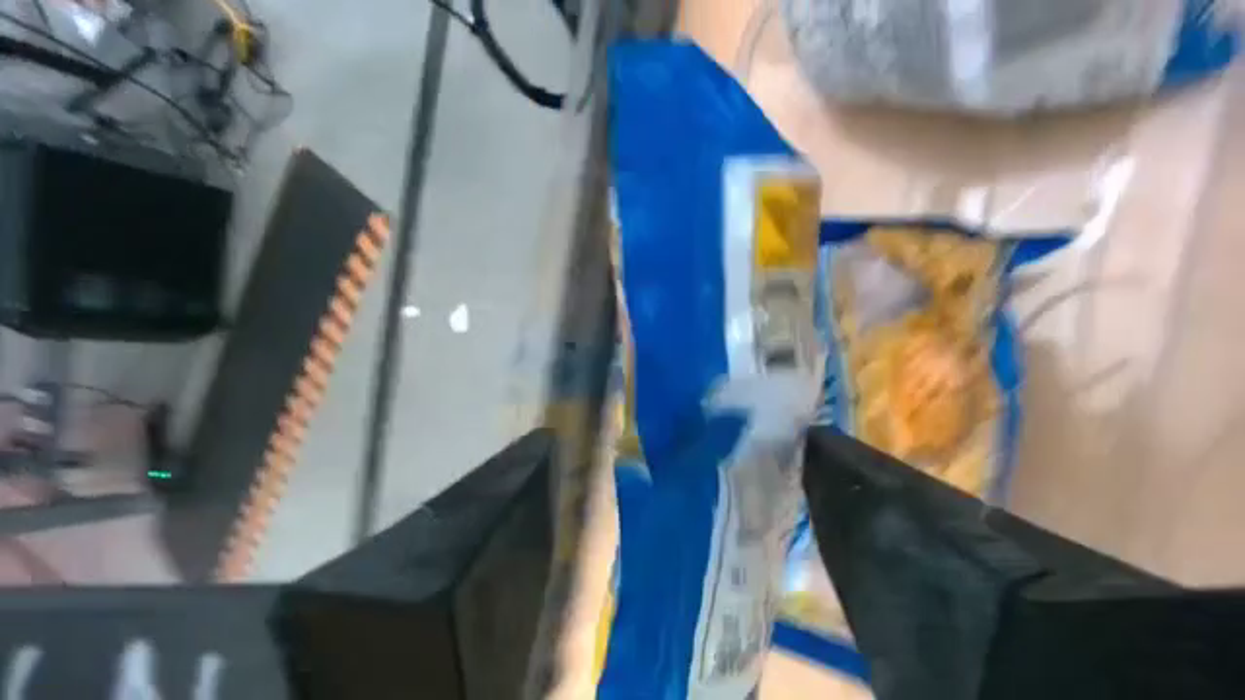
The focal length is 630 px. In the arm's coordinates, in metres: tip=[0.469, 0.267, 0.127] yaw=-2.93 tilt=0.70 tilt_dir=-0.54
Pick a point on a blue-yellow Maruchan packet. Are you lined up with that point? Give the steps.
Blue-yellow Maruchan packet: at (701, 389)
Spot straight below the gripper: (686, 465)
Error right in the image: about 0.010 m
Error up in the image: about 0.012 m
Image right, in the arm's axes = (cos(yaw), sin(yaw)) = (cos(-2.93), sin(-2.93)) = (-0.978, -0.210)
Image up, in the arm's axes = (-sin(yaw), cos(yaw)) = (0.210, -0.978)
Move = error right * image right + error up * image up = 0.010 * (-0.978, -0.210) + 0.012 * (0.210, -0.978) = (-0.007, -0.014) m
Target = tip + move = (0.469, 0.267) + (-0.007, -0.014) = (0.462, 0.253) m
Distance to move = sqrt((-0.007)^2 + (-0.014)^2) = 0.016 m
Lined up (within 0.02 m)? 0.016 < 0.02, so yes
